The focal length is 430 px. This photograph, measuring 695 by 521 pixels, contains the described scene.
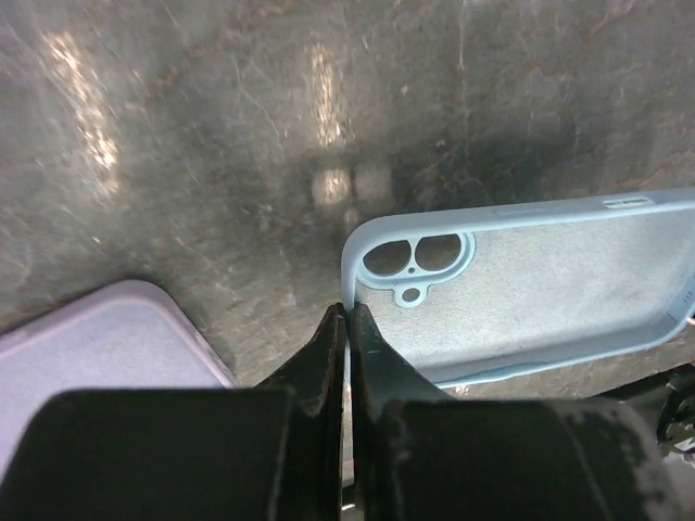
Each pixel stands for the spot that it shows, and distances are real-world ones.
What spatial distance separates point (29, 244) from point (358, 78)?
120 millimetres

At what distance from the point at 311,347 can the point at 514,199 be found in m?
0.129

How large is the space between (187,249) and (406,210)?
86mm

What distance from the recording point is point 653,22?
0.169m

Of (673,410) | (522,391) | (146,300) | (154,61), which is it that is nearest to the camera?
(154,61)

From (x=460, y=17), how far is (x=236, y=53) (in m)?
0.077

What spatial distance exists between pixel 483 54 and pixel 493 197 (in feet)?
0.193

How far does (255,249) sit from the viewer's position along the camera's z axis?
16.2 centimetres

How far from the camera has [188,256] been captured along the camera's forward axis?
15.4 cm

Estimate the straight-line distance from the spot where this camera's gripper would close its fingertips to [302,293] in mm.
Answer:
36

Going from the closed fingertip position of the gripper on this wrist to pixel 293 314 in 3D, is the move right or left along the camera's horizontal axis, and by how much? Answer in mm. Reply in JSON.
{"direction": "left", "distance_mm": 24}

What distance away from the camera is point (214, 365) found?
168mm

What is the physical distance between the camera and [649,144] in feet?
0.660

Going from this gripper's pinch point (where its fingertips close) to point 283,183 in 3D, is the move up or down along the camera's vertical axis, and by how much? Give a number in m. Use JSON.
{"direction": "up", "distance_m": 0.047}

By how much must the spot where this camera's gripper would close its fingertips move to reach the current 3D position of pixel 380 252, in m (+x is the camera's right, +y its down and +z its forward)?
(0.011, -0.022, -0.009)

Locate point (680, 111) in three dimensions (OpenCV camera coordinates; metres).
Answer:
(0.153, -0.071, 0.197)

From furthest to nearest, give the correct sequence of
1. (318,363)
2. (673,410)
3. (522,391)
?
(673,410) > (522,391) > (318,363)

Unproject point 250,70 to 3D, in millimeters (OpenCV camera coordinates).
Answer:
(-32, -60, 131)

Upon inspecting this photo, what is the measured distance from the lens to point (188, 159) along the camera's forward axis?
13.8 cm

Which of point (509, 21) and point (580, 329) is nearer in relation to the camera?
point (509, 21)

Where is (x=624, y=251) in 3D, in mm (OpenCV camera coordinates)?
(104, -4, 161)

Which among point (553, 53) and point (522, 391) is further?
point (522, 391)

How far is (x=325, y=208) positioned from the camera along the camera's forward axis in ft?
0.534

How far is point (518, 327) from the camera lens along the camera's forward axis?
173 millimetres

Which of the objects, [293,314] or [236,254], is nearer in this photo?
[236,254]

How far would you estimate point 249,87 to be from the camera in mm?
134

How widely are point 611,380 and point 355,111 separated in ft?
0.908
